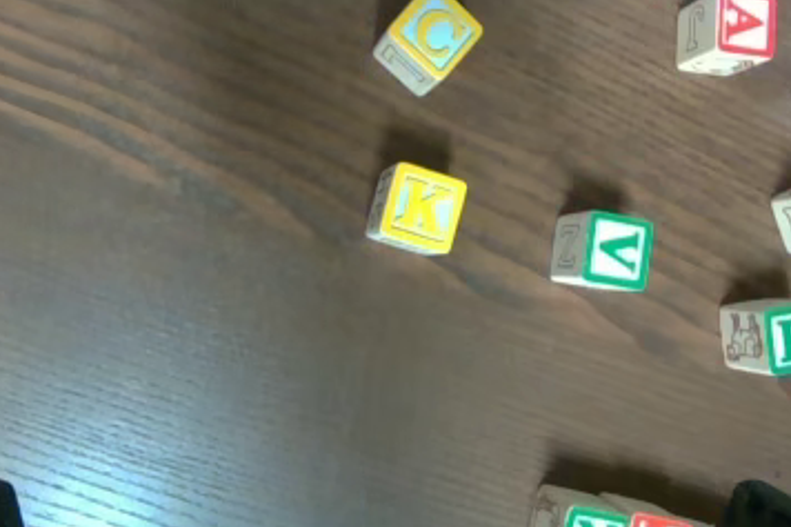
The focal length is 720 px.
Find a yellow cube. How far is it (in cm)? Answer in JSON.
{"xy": [416, 207], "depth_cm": 28.8}
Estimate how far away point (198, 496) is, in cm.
30.0
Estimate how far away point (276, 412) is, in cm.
30.7
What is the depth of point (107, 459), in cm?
29.3
